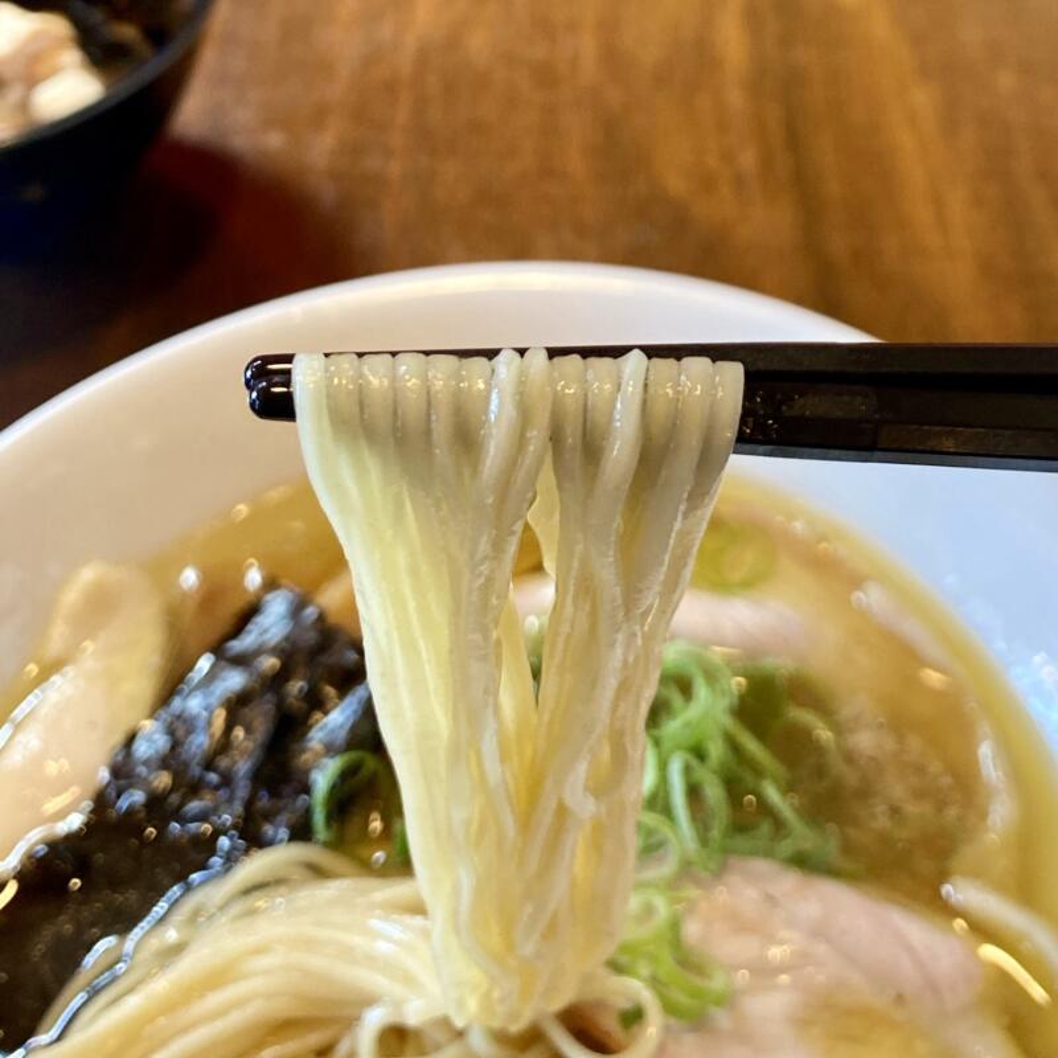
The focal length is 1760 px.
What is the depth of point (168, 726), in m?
0.271
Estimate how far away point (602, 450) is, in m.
0.184
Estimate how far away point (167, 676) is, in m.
0.281
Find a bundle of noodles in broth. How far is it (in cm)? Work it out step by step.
Location: (464, 640)
Edges: (512, 355), (517, 1026)
Size in pixels = √((517 − 512)² + (1026 − 355)²) = 671 px
Real size ≈ 7.5 cm
Distance = focal length × real size ÷ size in pixels = 1760 × 7.5 ÷ 671 = 19.7 cm
